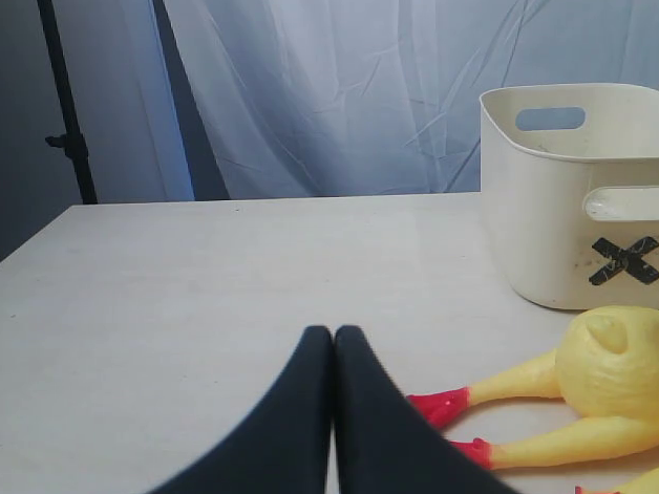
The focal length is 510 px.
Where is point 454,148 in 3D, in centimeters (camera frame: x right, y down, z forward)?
(19.9, -15.7, 81.5)

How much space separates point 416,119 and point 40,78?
64.1 centimetres

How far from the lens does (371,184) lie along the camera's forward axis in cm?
89.0

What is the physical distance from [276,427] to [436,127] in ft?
2.544

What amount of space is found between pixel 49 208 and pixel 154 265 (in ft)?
1.860

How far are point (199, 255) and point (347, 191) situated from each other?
39.2 cm

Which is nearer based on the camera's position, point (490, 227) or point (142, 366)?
point (142, 366)

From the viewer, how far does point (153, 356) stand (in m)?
0.439

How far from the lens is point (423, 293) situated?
0.492m

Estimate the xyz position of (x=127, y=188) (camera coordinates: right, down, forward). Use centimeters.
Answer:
(-42.0, -12.3, 107.5)

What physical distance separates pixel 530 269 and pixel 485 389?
12.3cm

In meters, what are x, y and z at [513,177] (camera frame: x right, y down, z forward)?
(0.146, -0.055, 0.411)

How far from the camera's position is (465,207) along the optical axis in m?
0.651

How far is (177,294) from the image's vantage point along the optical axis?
51.9cm

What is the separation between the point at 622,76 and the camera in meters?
0.735

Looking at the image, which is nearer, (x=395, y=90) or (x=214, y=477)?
(x=214, y=477)

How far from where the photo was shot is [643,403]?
0.995 ft

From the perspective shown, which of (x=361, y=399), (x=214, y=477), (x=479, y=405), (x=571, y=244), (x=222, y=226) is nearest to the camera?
(x=214, y=477)

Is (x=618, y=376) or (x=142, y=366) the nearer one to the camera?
(x=618, y=376)

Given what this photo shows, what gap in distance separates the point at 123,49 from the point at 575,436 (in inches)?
36.10

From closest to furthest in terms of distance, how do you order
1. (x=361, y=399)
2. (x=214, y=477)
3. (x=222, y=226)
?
(x=214, y=477) < (x=361, y=399) < (x=222, y=226)

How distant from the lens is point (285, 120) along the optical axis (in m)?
0.876

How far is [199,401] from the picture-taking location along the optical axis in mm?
391
